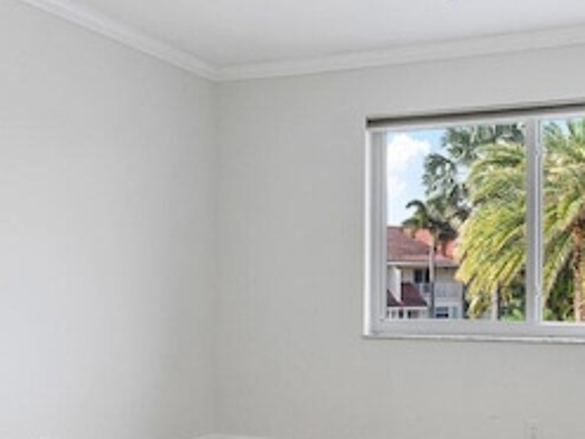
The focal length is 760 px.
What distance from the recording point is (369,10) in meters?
3.64

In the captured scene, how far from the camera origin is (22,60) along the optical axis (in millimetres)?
3589

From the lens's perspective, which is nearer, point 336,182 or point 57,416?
point 57,416

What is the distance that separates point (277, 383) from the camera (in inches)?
173

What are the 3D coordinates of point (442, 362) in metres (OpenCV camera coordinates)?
(0.80, 0.76, 3.95)

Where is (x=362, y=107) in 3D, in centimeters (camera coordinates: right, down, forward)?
(41, -61, 430)

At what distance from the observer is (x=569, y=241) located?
376 cm

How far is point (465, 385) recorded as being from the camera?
386cm

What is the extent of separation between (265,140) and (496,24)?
1.51 metres

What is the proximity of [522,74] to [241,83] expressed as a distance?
167 centimetres

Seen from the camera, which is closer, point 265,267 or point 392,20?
point 392,20

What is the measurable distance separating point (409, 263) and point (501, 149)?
2.63ft

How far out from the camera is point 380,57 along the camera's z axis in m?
4.22

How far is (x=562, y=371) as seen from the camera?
11.8 ft

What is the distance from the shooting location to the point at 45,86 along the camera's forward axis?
3684 millimetres

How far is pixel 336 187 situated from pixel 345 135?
292mm

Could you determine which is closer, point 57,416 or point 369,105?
point 57,416

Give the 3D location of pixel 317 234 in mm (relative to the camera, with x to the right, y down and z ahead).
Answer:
(158, 92, 4354)

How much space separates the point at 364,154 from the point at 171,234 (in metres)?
1.15

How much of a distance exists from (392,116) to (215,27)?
101cm

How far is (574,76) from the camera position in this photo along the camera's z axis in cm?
371
